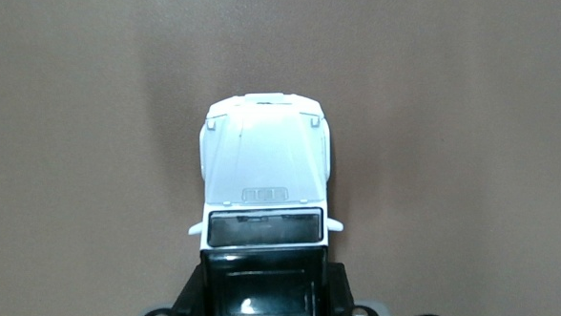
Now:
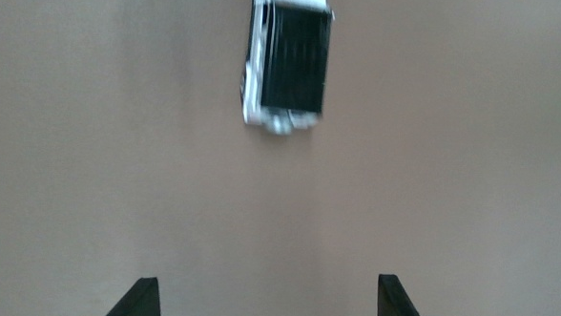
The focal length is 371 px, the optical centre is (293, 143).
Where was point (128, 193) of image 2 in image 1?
out of view
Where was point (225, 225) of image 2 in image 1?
out of view
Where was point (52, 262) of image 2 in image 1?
out of view
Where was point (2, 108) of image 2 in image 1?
out of view
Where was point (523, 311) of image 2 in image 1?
out of view
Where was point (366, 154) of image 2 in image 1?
out of view
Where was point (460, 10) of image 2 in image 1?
out of view
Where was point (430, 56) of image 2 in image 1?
[560, 290]
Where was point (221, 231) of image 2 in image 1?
out of view
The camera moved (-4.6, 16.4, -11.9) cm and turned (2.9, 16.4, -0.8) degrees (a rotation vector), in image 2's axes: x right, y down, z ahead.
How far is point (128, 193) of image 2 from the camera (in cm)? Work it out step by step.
Same point in image 1: out of view, so can't triangulate
Depth by eye ≈ 26.2 cm
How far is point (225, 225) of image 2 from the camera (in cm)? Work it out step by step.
Same point in image 1: out of view, so can't triangulate
Depth by eye ≈ 28.6 cm
